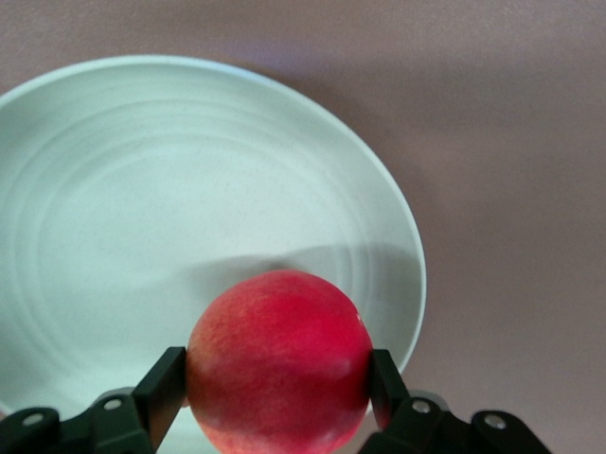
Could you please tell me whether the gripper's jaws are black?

Yes, they are black.

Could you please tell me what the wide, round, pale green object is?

A plate.

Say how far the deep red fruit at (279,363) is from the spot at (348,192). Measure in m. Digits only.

0.085

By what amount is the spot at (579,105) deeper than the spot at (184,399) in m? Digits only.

0.023

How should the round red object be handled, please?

Grip it gently to avoid bruising.

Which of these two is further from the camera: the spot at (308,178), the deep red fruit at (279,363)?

spot at (308,178)

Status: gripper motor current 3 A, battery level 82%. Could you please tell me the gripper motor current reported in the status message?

The reported gripper motor current is 3 A.

